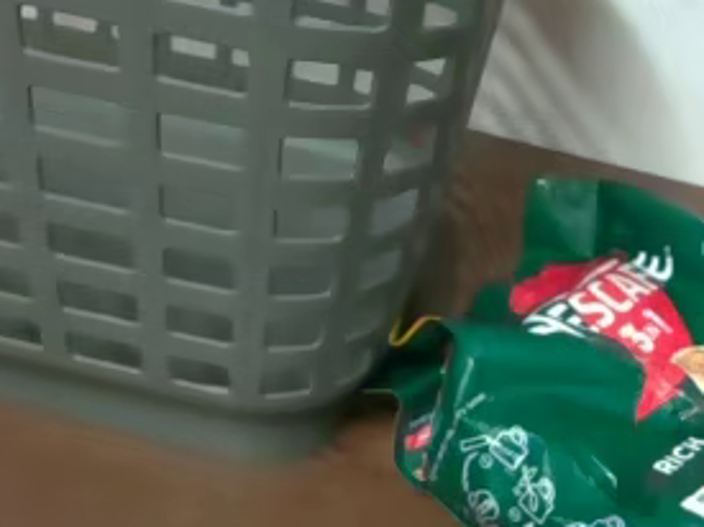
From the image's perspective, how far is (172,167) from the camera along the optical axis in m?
0.242

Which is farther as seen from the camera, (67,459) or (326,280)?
(326,280)

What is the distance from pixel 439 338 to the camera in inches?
12.40

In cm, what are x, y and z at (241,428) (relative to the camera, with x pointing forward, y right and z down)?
(31.7, -3.9, 6.1)

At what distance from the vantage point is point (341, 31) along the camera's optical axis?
0.210 metres

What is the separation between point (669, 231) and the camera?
37.9cm

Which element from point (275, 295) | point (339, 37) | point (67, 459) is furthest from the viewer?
point (275, 295)

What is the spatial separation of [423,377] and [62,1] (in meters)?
0.180

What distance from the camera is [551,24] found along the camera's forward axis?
1.869 feet

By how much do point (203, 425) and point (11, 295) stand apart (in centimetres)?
8.2

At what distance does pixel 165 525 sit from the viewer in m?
0.303

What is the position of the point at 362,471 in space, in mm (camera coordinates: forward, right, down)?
(331, 5, 82)

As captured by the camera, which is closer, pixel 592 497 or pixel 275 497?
pixel 592 497

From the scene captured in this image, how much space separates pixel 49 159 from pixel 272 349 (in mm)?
89

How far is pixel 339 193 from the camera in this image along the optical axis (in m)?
0.243

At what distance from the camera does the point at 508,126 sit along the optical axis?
0.621m

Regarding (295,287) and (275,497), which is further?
(275,497)

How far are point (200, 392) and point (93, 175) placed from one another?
0.083 m

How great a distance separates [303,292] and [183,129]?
66 mm

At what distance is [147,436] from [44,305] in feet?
0.238

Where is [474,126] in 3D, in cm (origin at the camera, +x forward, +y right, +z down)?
(63.0, 9.6, -10.5)

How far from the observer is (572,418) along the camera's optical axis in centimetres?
27.8

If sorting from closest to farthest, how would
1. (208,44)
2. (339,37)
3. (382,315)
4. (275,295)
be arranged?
(339,37)
(208,44)
(275,295)
(382,315)
